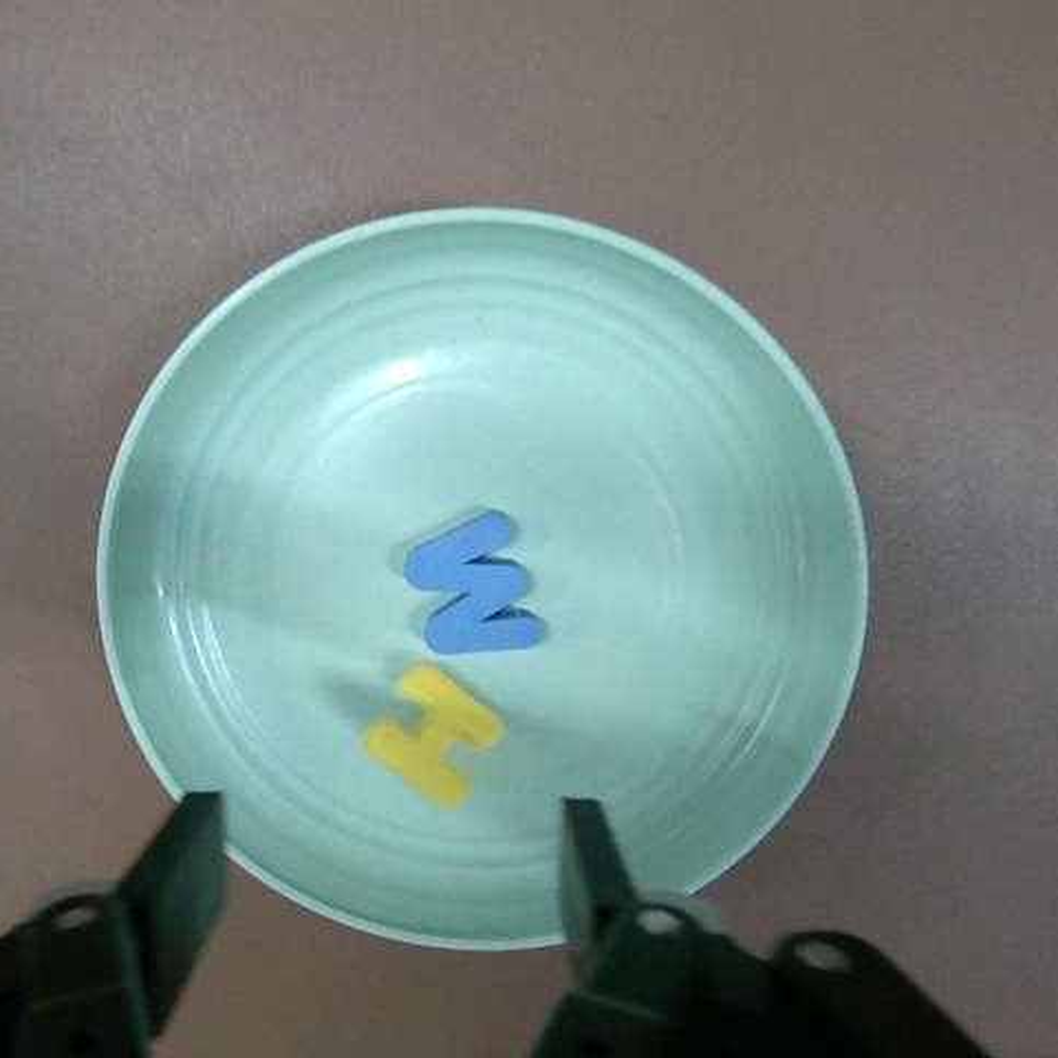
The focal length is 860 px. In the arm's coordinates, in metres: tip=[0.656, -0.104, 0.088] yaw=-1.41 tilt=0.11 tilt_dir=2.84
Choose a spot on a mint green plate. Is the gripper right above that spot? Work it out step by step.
Mint green plate: pixel (441, 364)
Spot straight below the gripper: (424, 698)
Error right in the picture ≈ 0.008 m
Error up in the picture ≈ 0.095 m
Picture right, in the arm's axes = (cos(yaw), sin(yaw)) = (cos(-1.41), sin(-1.41)) = (0.160, -0.987)
Picture up, in the arm's axes = (-sin(yaw), cos(yaw)) = (0.987, 0.160)
Move = error right · picture right + error up · picture up = 0.008 · (0.160, -0.987) + 0.095 · (0.987, 0.160) = (0.095, 0.007) m
Goal = tip + move = (0.656, -0.104) + (0.095, 0.007) = (0.751, -0.097) m
Distance to move = √(0.095² + 0.007²) = 0.095 m
Lined up (within 0.02 m)? 0.095 ≥ 0.02, so no
